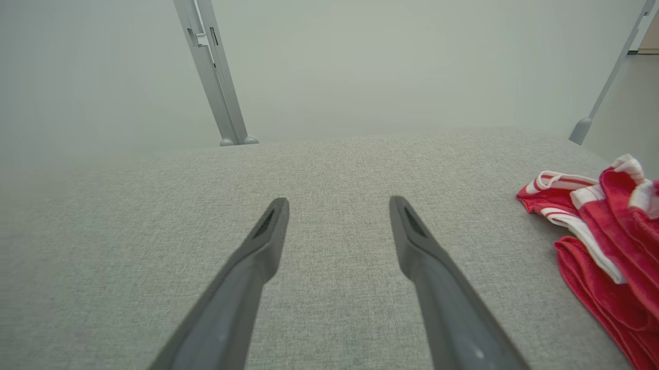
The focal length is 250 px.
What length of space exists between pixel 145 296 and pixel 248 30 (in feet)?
1.803

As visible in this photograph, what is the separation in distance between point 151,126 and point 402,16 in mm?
681

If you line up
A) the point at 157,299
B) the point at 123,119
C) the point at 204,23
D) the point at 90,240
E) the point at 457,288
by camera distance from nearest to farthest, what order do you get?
the point at 457,288
the point at 157,299
the point at 90,240
the point at 204,23
the point at 123,119

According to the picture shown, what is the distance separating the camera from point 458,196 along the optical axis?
254 millimetres

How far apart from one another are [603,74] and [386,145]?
2.354 ft

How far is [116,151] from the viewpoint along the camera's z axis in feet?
2.351

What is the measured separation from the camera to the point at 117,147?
70.9cm

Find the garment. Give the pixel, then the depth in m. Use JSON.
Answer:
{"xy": [603, 241], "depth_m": 0.166}

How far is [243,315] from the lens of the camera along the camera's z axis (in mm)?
66

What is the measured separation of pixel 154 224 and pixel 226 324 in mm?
231

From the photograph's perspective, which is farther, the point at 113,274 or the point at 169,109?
the point at 169,109

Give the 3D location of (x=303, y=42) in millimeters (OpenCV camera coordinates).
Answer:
(-57, -314, 560)

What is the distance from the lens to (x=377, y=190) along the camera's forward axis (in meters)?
0.266

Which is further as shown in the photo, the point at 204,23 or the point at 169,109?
the point at 169,109

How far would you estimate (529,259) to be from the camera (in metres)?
0.193

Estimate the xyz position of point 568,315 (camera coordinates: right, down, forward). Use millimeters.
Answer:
(157, 86, 159)

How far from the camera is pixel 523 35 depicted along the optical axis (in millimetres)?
561

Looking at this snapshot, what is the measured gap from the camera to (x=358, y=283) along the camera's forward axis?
0.183 meters
